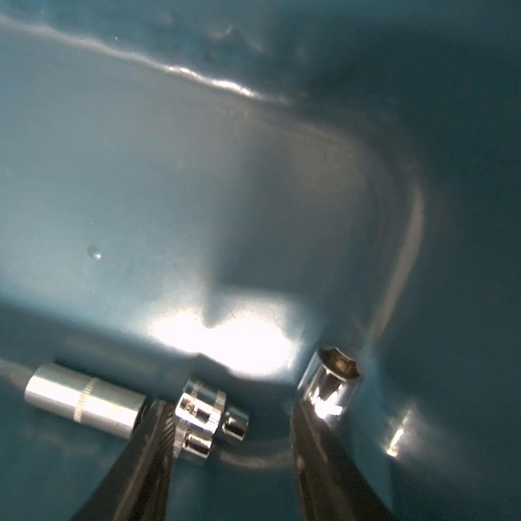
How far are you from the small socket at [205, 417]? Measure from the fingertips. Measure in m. approx. 0.025 m
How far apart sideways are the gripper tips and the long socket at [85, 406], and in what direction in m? left: 0.063 m
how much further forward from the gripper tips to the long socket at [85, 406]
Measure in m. approx. 0.020 m
